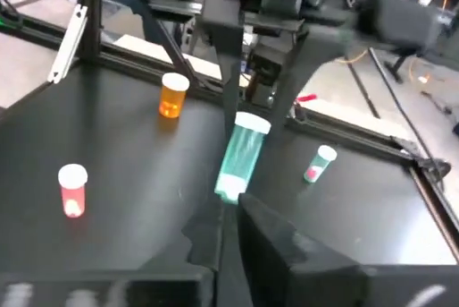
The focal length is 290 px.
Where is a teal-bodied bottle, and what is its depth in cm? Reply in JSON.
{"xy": [239, 160], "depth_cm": 20.0}
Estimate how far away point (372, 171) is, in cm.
56.3
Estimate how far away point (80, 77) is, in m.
0.547
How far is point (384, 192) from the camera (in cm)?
52.1
